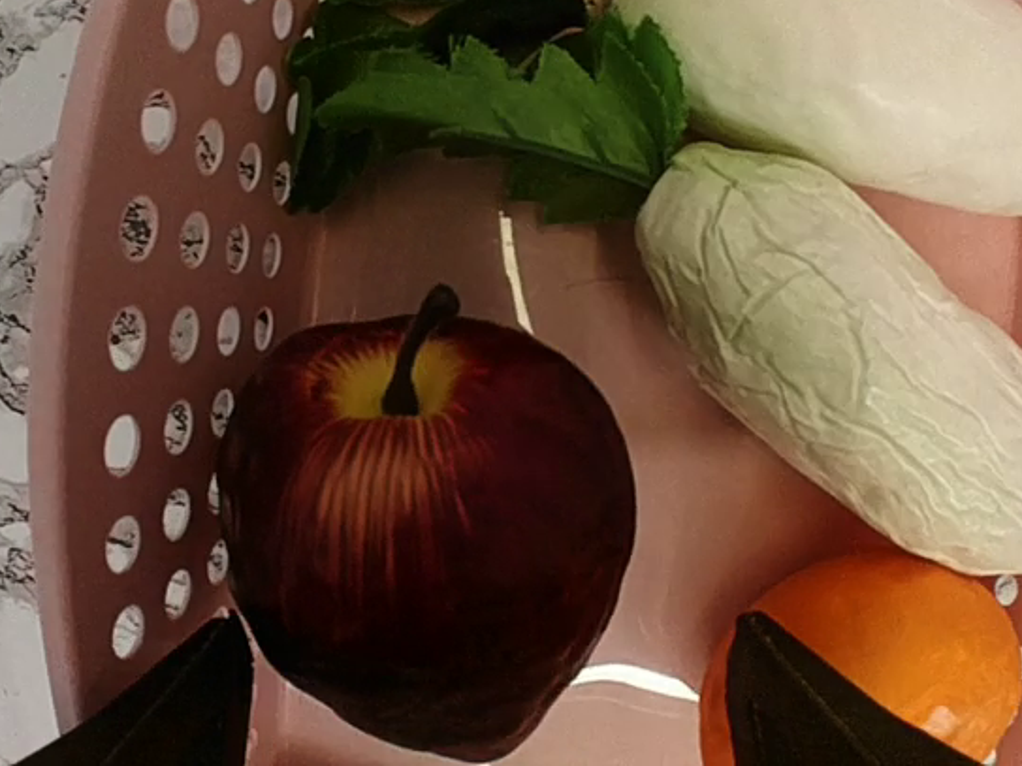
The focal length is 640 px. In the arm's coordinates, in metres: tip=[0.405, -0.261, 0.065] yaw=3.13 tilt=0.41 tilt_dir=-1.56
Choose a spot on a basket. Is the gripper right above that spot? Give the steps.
Basket: at (177, 268)
Spot straight below the gripper: (486, 657)
Error right in the picture ≈ -0.045 m
Error up in the picture ≈ 0.062 m
Picture right, in the arm's axes = (cos(yaw), sin(yaw)) = (cos(3.13), sin(3.13)) = (-1.000, 0.012)
Picture up, in the arm's axes = (-sin(yaw), cos(yaw)) = (-0.012, -1.000)
Move = error right × picture right + error up × picture up = -0.045 × (-1.000, 0.012) + 0.062 × (-0.012, -1.000) = (0.044, -0.063) m
Goal = tip + move = (0.405, -0.261) + (0.044, -0.063) = (0.449, -0.324) m
Distance to move = √(0.044² + (-0.063)²) = 0.077 m
Lined up (within 0.02 m)? 0.077 ≥ 0.02, so no
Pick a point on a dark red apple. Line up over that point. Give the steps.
Dark red apple: at (424, 469)
Spot straight below the gripper: (486, 657)
Error right in the picture ≈ -0.006 m
Error up in the picture ≈ 0.036 m
Picture right, in the arm's axes = (cos(yaw), sin(yaw)) = (cos(3.13), sin(3.13)) = (-1.000, 0.012)
Picture up, in the arm's axes = (-sin(yaw), cos(yaw)) = (-0.012, -1.000)
Move = error right × picture right + error up × picture up = -0.006 × (-1.000, 0.012) + 0.036 × (-0.012, -1.000) = (0.006, -0.036) m
Goal = tip + move = (0.405, -0.261) + (0.006, -0.036) = (0.411, -0.297) m
Distance to move = √(0.006² + (-0.036)²) = 0.036 m
Lined up already (within 0.02 m)? 0.036 ≥ 0.02, so no
